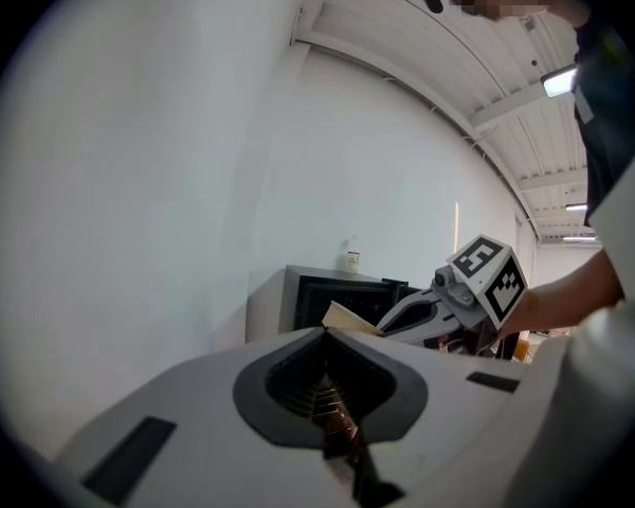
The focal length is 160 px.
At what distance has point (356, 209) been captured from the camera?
86.4 cm

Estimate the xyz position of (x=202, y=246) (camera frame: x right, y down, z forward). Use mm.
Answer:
(-486, -32, 595)

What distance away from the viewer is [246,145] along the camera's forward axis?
0.65 meters

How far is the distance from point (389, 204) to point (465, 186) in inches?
44.09

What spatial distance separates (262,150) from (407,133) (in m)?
1.11

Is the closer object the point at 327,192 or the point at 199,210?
the point at 199,210

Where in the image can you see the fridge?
(328, 295)

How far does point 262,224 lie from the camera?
738 mm

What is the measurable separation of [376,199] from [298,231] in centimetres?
50.6

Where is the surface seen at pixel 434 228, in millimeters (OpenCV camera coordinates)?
(888, -195, 1038)

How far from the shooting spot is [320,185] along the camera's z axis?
0.81 metres

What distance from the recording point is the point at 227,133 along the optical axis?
0.59 meters

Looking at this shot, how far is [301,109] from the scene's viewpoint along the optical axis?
2.477 feet

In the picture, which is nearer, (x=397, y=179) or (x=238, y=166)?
(x=238, y=166)

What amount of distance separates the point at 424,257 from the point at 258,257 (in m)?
1.09

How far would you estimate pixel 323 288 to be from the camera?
1.494 ft

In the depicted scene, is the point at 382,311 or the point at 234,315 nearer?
the point at 382,311

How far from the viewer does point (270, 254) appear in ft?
2.48

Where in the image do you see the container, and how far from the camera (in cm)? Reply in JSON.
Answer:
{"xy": [350, 319], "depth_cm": 21.3}
